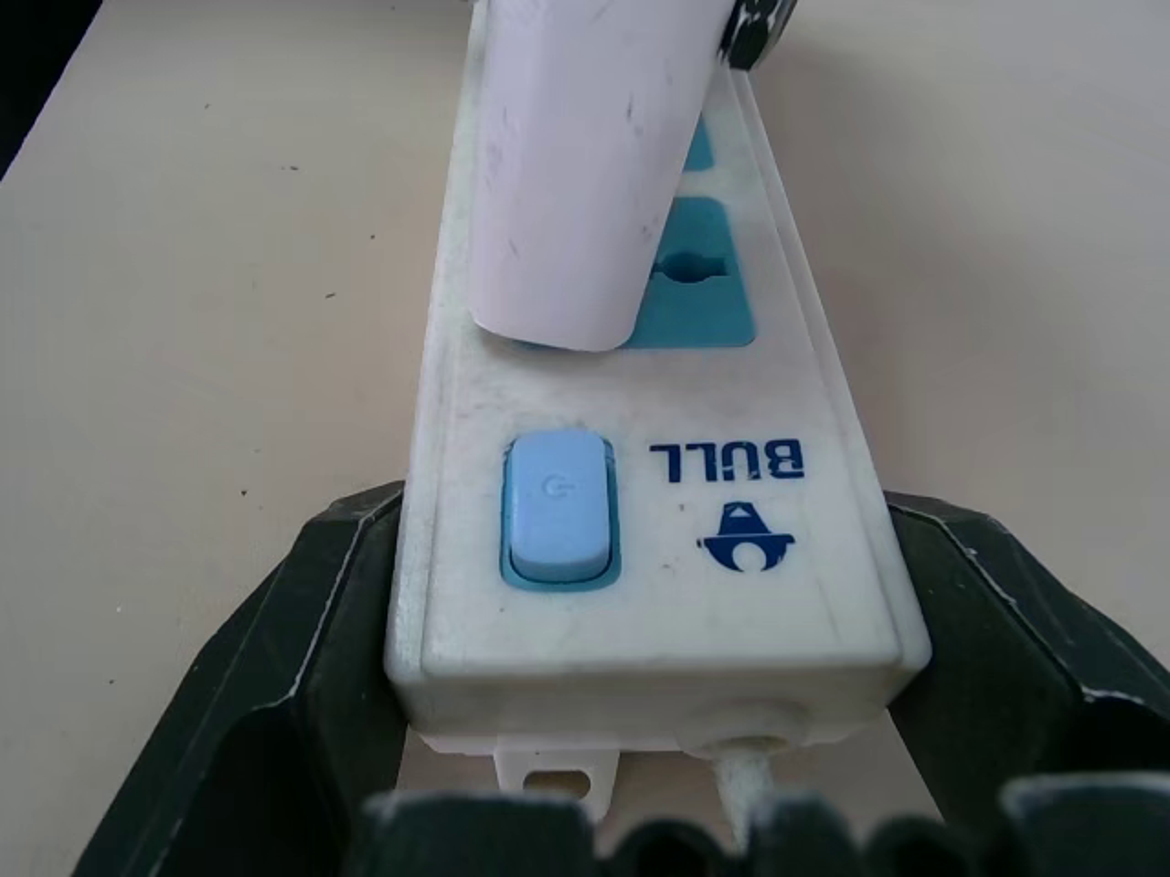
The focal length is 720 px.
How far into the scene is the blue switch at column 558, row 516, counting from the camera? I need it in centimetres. Estimated at 7.8 cm.
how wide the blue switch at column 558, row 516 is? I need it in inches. Something like 0.4 in.
